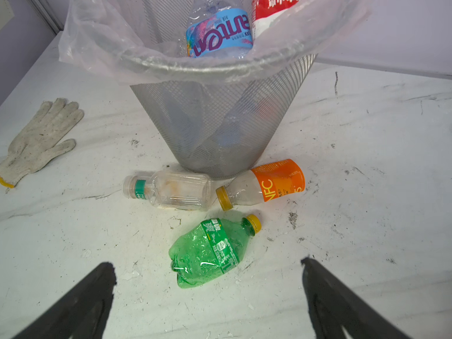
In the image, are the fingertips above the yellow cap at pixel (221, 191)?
no
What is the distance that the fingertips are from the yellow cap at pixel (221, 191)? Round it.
25cm
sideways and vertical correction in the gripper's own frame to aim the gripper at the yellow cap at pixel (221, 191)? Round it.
3cm to the right, then 12cm down
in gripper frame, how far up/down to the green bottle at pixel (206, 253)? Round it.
17cm down
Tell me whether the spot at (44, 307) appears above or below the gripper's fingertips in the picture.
below
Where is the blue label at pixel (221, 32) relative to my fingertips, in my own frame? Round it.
2cm to the right, then 11cm up, then 23cm forward
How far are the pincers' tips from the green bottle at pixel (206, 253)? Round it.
22cm
